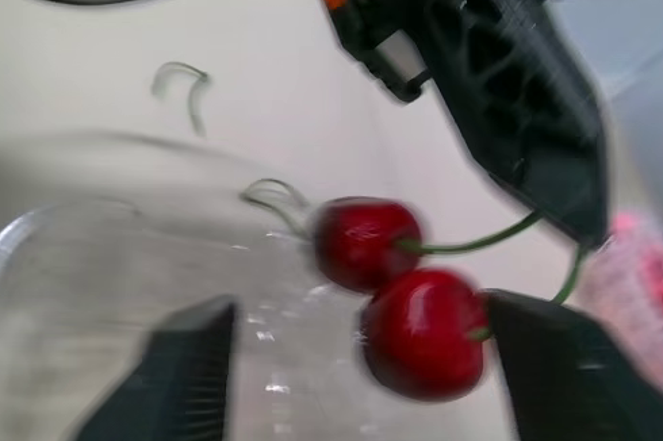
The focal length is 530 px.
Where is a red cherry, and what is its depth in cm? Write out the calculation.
Position in the image: (421, 355)
Opposite edges: (424, 269), (424, 401)
Span in pixels = 401 − 269 = 132 px
Physical span ≈ 2.6 cm
Depth = focal length × physical span / span in pixels = 530 × 2.6 / 132 = 10.4 cm
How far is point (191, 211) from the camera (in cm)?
31.0
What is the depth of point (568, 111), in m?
0.11
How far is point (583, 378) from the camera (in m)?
0.07
